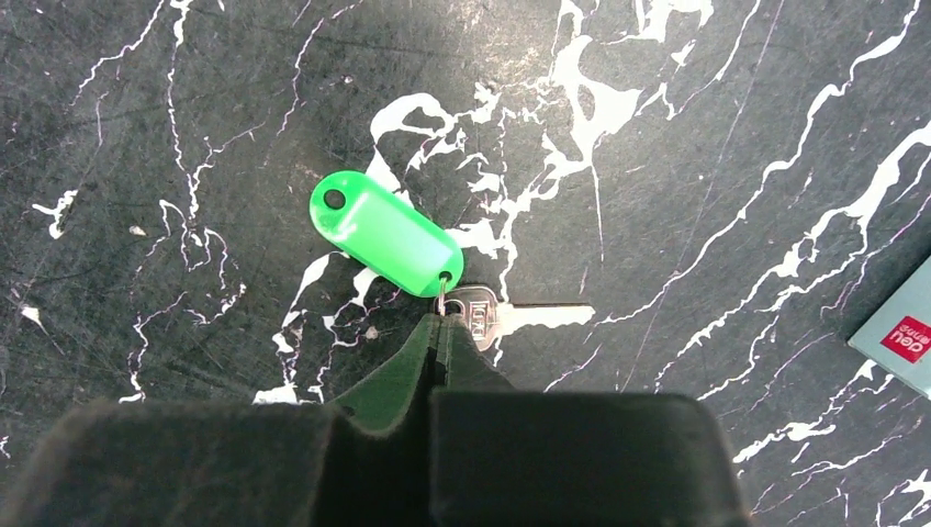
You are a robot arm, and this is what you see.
Does the green key near (x=370, y=224) have a width below 0.4 inches? (yes/no)
No.
relative to the green key near (x=370, y=224), is the metal key near (x=495, y=318) down or up in the photo
Down.
